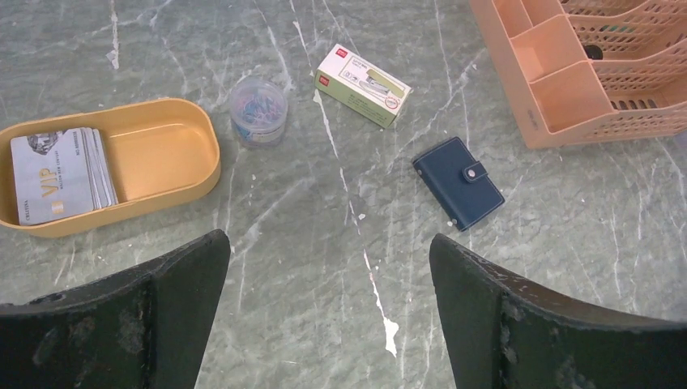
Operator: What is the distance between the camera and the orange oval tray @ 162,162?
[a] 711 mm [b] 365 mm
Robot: b
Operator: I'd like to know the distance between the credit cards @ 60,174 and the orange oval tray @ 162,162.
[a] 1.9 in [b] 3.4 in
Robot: b
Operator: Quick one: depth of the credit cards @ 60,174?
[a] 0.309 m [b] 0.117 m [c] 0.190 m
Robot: a
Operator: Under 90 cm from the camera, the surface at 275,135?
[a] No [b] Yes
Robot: b
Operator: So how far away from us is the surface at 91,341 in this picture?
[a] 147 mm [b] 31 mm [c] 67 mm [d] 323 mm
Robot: c
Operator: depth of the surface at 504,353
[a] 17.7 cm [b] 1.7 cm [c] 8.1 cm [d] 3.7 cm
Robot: c
